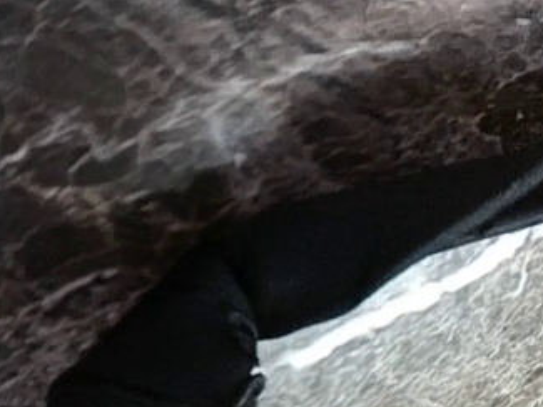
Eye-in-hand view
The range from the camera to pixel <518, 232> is 13.2 centimetres.
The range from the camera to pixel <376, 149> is 10.9 centimetres.
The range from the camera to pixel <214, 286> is 10.0 centimetres.
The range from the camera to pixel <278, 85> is 9.8 centimetres.
